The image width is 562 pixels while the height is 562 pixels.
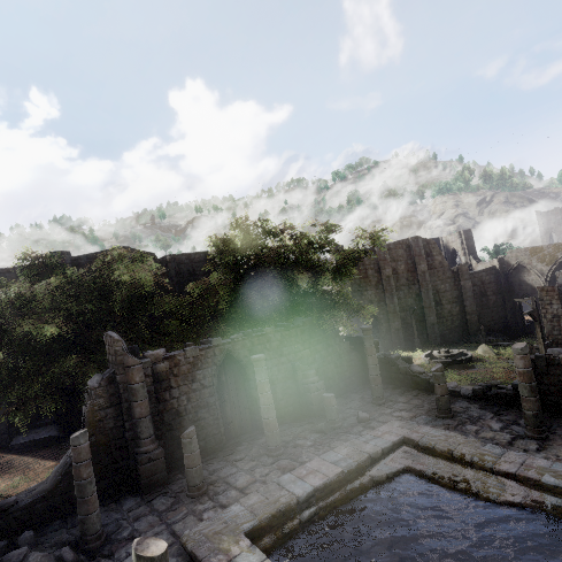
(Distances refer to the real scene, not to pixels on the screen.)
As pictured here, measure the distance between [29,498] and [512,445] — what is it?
55.2 feet

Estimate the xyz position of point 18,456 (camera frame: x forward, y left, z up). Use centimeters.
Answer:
(2154, 1581, -1059)

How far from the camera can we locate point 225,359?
17556mm

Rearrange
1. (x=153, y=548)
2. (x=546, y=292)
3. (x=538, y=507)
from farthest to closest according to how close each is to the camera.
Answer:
(x=546, y=292) → (x=538, y=507) → (x=153, y=548)

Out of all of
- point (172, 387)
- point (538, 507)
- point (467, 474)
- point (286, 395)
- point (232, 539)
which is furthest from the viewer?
point (286, 395)

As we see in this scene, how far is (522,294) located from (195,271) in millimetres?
37194

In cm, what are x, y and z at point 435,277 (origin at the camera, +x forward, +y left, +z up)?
(4403, -1757, 42)

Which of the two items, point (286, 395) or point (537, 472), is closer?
point (537, 472)

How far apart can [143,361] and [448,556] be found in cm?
1125

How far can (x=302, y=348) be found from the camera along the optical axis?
20120 millimetres

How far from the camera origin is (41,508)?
12.3 metres

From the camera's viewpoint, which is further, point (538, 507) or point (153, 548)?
point (538, 507)

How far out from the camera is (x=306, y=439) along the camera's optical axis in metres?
16.5

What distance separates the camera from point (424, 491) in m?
12.4

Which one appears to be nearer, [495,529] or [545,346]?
[495,529]

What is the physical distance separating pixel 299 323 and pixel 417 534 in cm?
1107

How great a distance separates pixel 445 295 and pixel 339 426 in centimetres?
3177

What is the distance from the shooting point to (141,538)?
5.75 metres

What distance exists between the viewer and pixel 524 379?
46.5 ft

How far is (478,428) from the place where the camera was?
15.6 metres

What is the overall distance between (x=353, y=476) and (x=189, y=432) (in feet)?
19.1

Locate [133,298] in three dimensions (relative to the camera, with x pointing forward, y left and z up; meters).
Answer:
(17.61, 7.27, -0.87)

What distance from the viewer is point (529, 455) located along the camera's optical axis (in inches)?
526
